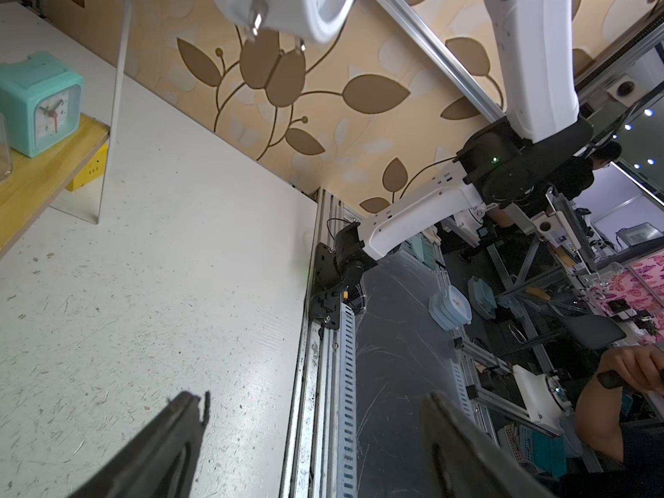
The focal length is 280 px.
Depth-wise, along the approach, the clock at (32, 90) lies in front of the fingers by 17.3 centimeters.
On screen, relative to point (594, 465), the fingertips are higher.
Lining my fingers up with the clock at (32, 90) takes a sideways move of 20.9 centimeters to the left.
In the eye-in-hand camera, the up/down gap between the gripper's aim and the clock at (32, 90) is 9.3 centimeters up.
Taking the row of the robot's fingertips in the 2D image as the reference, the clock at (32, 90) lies above it.
